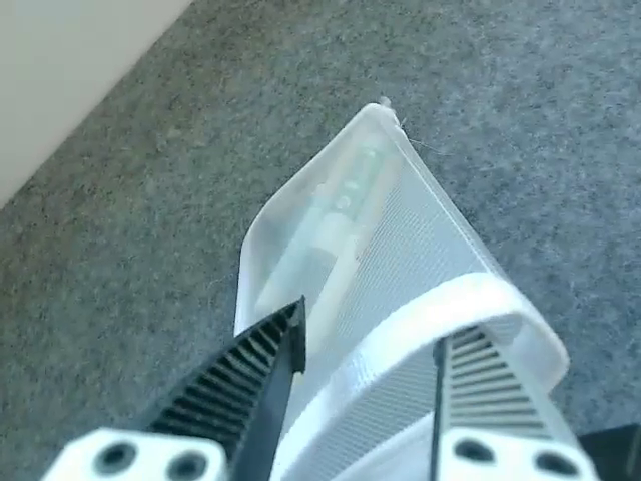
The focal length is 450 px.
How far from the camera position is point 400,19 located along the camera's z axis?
0.34 meters

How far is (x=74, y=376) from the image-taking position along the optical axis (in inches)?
13.00

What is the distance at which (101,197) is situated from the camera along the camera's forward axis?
37.8cm

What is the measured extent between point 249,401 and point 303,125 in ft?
0.89

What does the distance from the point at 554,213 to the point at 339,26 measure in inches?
8.54

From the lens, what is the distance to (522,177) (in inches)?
10.73

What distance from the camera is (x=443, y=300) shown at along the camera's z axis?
11.5 centimetres

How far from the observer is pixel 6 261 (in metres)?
0.39

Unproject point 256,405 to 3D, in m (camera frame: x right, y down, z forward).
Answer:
(-0.013, 0.033, 0.089)

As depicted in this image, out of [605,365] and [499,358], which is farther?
[605,365]

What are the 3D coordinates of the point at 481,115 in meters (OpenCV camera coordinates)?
(0.104, -0.079, 0.294)

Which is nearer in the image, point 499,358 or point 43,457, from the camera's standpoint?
point 499,358

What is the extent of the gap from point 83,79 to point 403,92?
29.6 centimetres

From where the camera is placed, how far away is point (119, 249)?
354mm

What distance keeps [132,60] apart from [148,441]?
43.3 cm

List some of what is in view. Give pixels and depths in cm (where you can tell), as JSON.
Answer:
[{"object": "pen", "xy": [335, 226], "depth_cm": 28.6}, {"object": "pouch", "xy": [401, 230]}]

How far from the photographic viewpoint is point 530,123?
0.28m

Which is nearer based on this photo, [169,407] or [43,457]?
[169,407]
